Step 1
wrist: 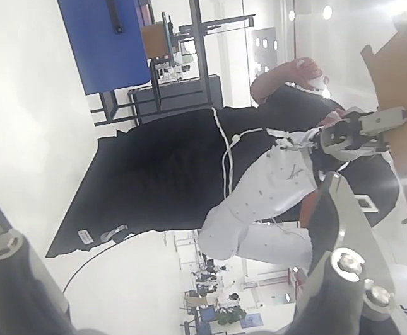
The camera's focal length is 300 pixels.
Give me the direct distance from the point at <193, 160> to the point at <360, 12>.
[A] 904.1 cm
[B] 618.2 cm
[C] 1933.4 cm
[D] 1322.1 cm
B
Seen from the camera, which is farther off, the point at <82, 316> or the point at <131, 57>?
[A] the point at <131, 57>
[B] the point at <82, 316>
B
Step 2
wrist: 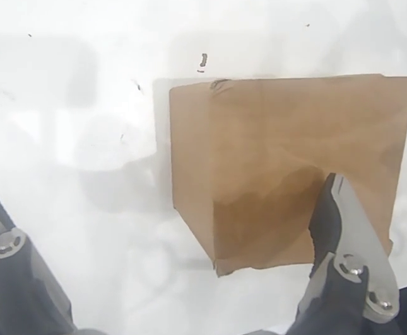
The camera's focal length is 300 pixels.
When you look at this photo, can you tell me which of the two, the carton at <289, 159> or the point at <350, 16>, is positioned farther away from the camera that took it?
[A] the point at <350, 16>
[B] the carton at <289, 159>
A
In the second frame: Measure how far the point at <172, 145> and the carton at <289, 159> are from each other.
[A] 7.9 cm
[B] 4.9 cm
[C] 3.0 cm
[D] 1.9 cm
A
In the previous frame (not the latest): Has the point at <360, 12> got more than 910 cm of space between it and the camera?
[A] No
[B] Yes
A
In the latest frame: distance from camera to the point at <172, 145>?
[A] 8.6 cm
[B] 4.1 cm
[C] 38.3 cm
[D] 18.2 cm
D
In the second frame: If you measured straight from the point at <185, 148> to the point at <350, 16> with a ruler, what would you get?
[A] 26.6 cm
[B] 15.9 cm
B
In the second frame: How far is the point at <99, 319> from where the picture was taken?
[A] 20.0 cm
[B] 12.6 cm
A
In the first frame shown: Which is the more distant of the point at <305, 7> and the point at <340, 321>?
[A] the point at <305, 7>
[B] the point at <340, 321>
A
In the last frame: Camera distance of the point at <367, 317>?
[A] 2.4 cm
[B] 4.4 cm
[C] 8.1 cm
C
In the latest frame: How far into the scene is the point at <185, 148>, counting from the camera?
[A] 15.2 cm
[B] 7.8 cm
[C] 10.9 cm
A
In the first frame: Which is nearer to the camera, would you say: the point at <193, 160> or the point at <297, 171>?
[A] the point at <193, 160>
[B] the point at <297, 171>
B
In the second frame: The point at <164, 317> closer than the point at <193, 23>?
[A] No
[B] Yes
A
